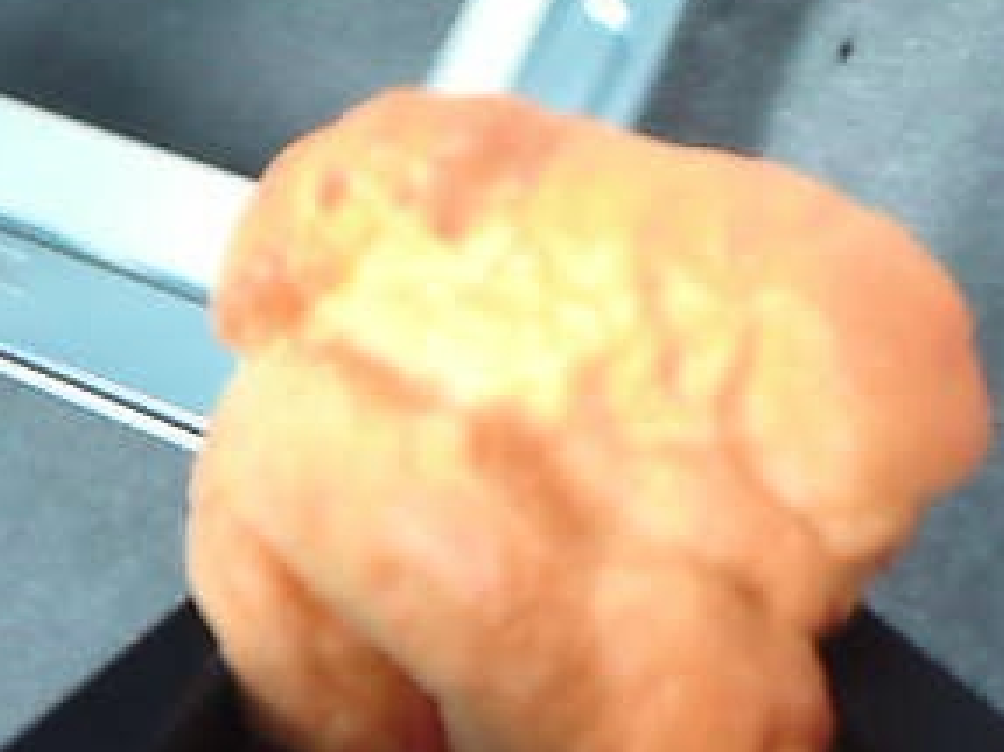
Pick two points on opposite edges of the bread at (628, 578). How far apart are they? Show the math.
Physical size ≈ 4.1 cm
Endpoints: (190, 578), (869, 578)
Apparent size = 869 - 190 = 679 px
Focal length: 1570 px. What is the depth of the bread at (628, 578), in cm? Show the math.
Depth = focal length · physical size / apparent size = 1570 · 4.1 / 679 = 9.5 cm
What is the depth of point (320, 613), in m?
0.09
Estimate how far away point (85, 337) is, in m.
0.24
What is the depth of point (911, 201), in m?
0.27
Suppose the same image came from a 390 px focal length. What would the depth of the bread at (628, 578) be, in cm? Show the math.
Depth = focal length · physical size / apparent size = 390 · 4.1 / 679 = 2.4 cm
